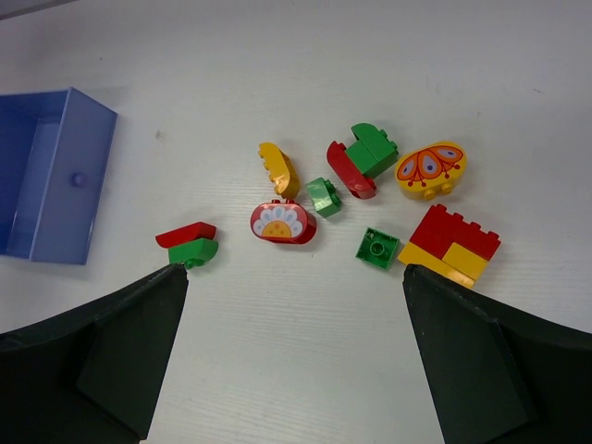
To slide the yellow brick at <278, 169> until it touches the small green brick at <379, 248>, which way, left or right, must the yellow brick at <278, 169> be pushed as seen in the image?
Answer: Right.
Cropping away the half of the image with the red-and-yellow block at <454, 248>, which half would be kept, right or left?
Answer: Left.
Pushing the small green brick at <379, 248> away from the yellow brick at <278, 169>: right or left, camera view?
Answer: Right.
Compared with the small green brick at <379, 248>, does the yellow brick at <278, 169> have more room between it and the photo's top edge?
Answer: No.
